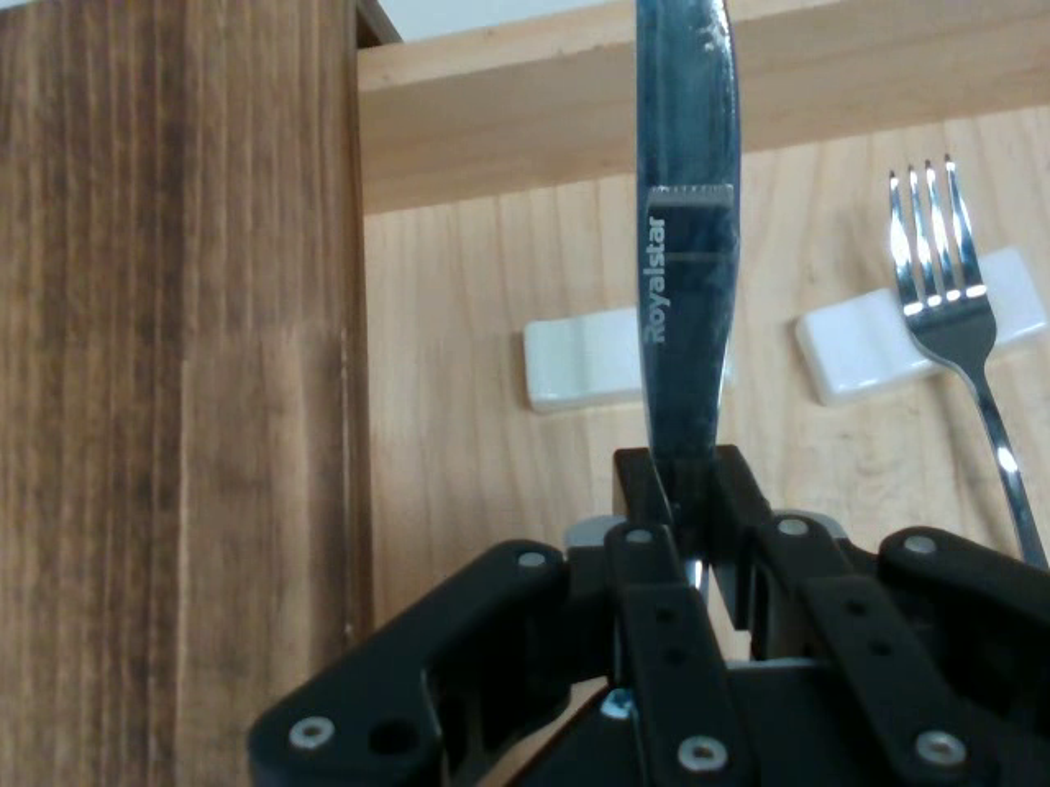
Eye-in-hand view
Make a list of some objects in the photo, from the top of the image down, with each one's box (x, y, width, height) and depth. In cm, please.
1. dark brown wooden board: [0, 0, 371, 787]; 27.4 cm
2. silver fork: [889, 156, 158, 413]; 32.2 cm

